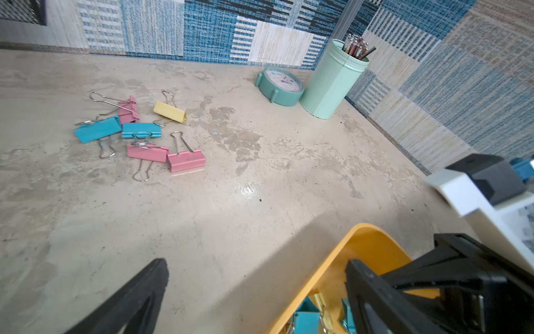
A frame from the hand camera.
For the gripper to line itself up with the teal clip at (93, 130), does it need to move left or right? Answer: left
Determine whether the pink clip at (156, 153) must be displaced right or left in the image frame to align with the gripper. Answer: right
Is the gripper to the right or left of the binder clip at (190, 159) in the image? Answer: right
